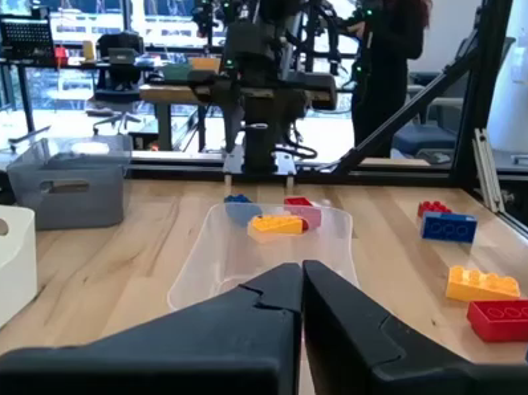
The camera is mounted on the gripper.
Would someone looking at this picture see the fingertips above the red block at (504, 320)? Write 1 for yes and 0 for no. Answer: 1.
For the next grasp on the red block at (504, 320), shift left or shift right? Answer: Right.
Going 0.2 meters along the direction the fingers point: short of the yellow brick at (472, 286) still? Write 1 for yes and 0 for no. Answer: 1
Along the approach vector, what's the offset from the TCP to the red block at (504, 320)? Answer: 0.222 meters.
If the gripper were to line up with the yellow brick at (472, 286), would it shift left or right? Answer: Right.
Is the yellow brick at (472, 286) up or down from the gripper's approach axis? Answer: Down.
